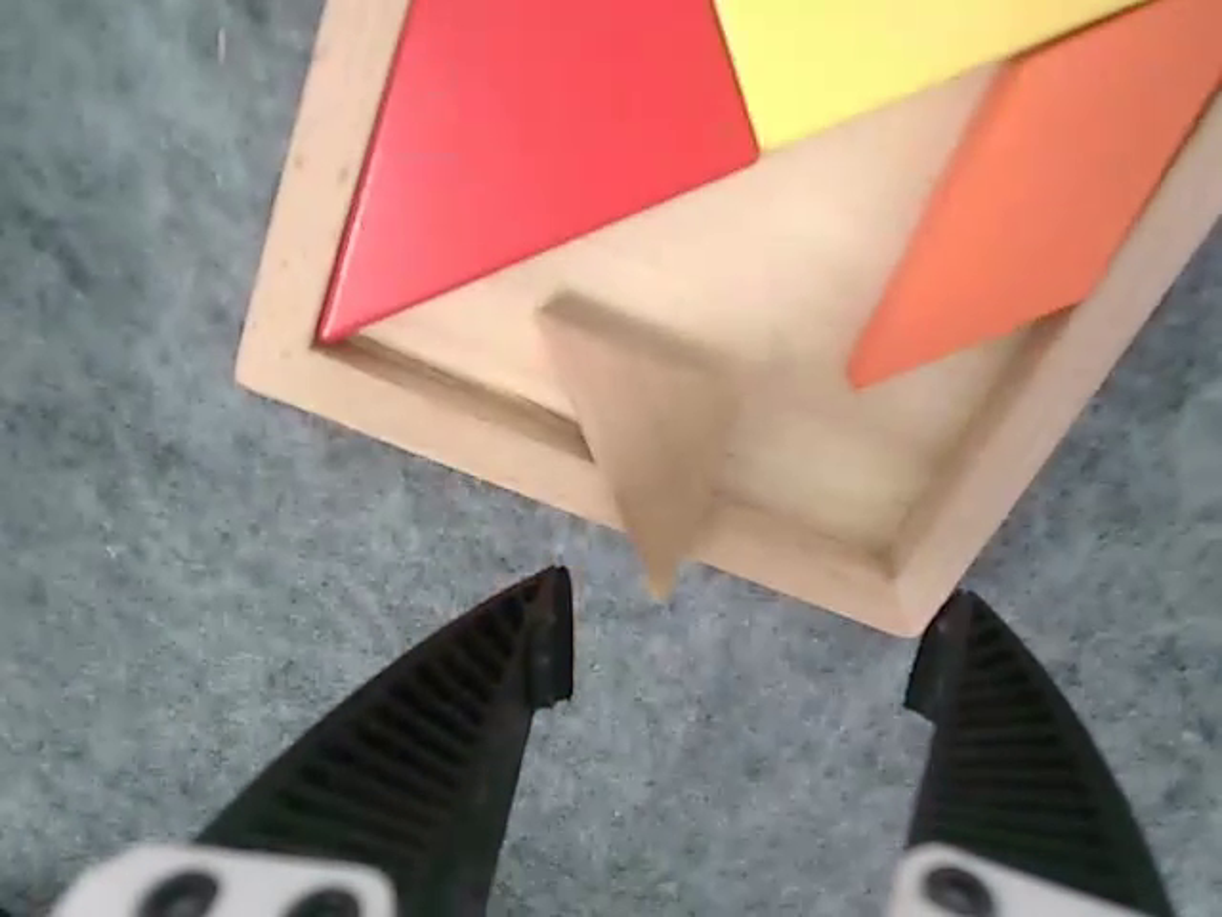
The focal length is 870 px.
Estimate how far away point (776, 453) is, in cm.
14.7
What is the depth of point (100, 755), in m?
0.176
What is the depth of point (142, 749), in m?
0.175
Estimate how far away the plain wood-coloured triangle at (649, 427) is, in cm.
14.1
